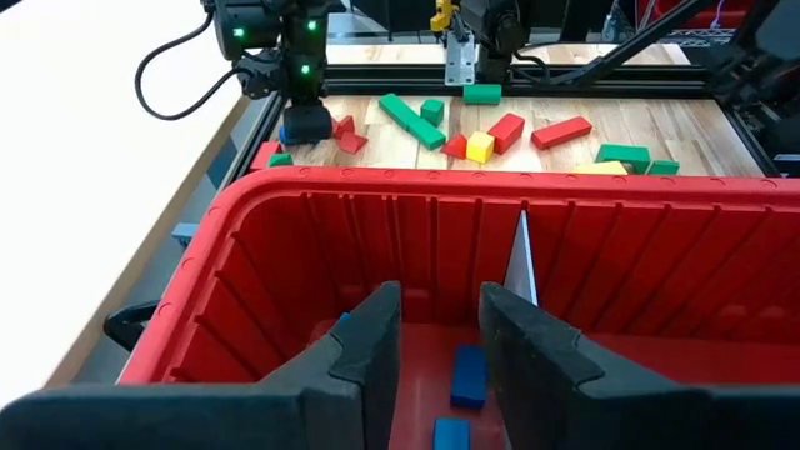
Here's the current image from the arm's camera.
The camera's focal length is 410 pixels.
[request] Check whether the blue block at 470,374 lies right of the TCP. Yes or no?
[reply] Yes
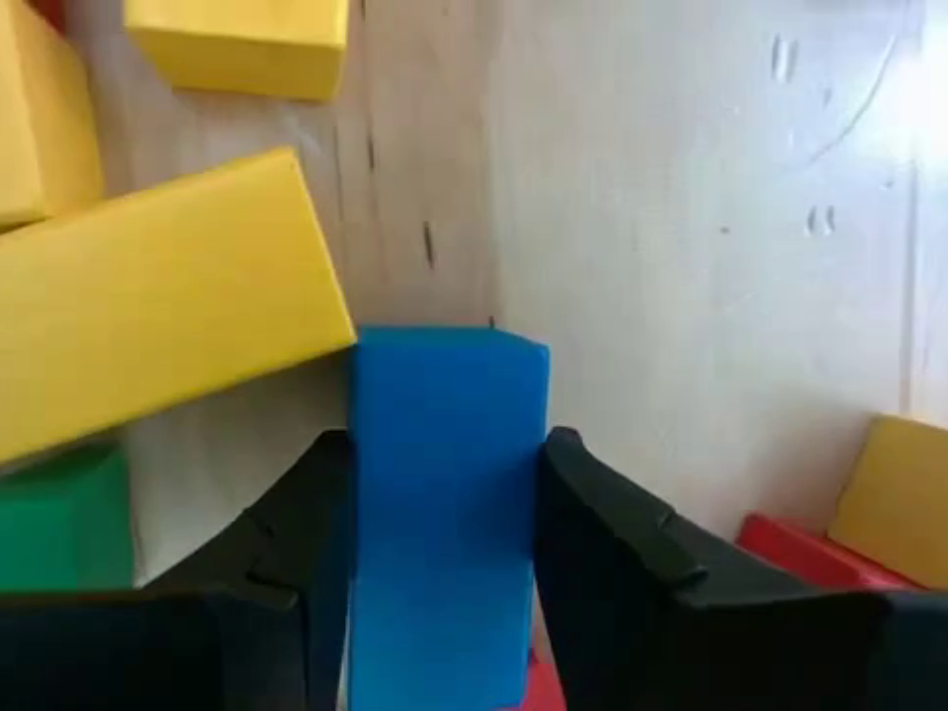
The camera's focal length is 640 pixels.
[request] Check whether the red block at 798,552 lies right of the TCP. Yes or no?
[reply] Yes
